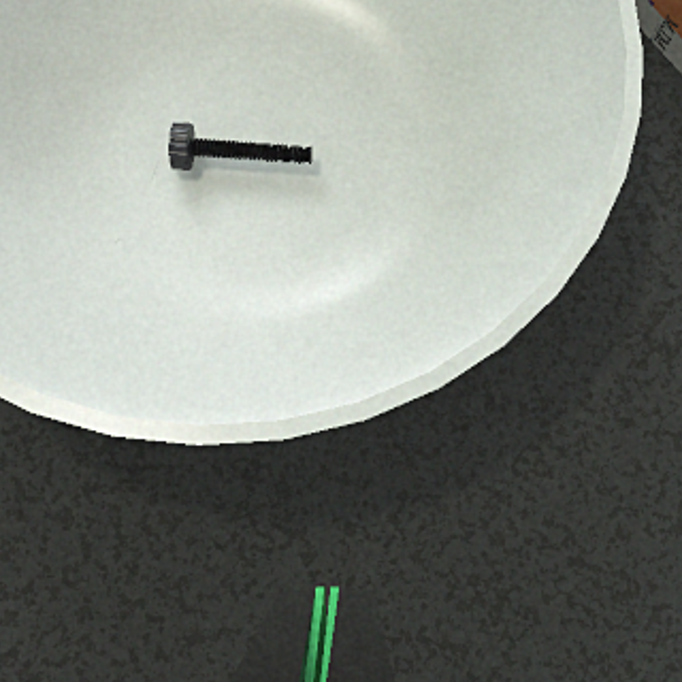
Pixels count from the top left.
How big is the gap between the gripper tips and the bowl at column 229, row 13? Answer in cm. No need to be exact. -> Around 15cm to the bowl at column 229, row 13.
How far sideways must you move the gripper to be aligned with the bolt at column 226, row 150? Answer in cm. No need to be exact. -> Maybe 3cm left.
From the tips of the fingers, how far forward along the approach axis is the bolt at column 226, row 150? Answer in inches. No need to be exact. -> Close to 4in.
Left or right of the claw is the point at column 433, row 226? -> Should be right.
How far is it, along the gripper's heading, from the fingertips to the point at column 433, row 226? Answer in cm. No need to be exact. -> Close to 10cm.
